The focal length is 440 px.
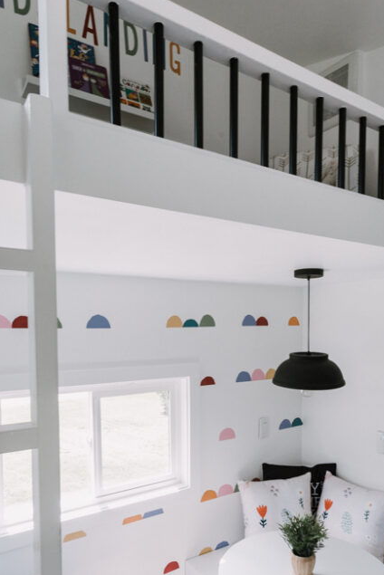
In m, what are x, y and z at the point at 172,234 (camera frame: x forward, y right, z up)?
(1.30, -0.05, 0.15)

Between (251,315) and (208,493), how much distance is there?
1202mm

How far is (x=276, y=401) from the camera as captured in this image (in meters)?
3.04

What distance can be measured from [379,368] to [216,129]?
1808 millimetres

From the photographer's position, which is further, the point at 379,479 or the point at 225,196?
the point at 379,479

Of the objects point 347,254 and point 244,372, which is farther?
point 244,372

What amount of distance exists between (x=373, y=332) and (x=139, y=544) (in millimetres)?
1937

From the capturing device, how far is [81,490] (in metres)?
2.35

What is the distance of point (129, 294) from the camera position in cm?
245

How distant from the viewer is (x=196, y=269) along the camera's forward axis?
212 cm

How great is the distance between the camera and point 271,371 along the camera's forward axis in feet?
9.91

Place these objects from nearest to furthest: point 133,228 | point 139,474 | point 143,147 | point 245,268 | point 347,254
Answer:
point 143,147, point 133,228, point 347,254, point 245,268, point 139,474

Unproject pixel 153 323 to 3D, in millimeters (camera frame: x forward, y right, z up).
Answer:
(2517, -220, -218)

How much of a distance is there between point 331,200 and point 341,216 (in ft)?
0.21

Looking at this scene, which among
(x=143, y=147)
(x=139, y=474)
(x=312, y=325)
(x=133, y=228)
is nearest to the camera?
(x=143, y=147)

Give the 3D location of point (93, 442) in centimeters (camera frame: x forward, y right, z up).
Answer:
(237, -55, -87)

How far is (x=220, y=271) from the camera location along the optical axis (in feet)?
7.18

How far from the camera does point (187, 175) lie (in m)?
1.09

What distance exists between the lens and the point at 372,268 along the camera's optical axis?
222 centimetres

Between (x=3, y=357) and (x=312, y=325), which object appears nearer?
(x=3, y=357)

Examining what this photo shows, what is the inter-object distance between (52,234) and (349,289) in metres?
2.49

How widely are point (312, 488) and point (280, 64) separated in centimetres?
255

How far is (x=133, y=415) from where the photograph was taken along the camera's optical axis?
253cm
